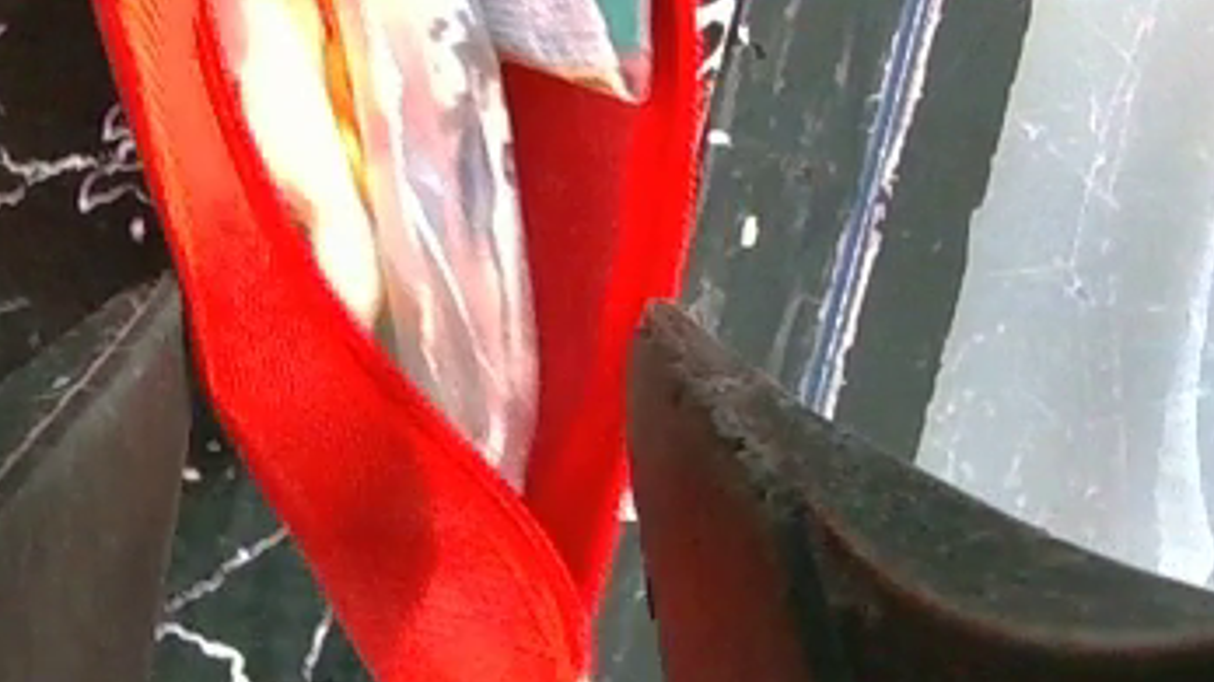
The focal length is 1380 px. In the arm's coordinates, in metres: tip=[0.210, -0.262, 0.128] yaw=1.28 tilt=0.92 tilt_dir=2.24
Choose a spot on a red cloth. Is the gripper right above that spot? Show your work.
Red cloth: pixel (463, 582)
Where the gripper would land: (361, 311)
Offset right in the image ≈ 0.009 m
Offset up in the image ≈ -0.032 m
Image right, in the arm's axes = (cos(yaw), sin(yaw)) = (cos(1.28), sin(1.28)) = (0.287, 0.958)
Image up, in the arm's axes = (-sin(yaw), cos(yaw)) = (-0.958, 0.287)
Move = offset right × image right + offset up × image up = 0.009 × (0.287, 0.958) + (-0.032) × (-0.958, 0.287) = (0.033, -0.001) m
Goal = tip + move = (0.210, -0.262) + (0.033, -0.001) = (0.243, -0.263) m
Length of the move = √(0.033² + (-0.001)²) = 0.033 m
Lined up (within 0.02 m)? 0.033 ≥ 0.02, so no
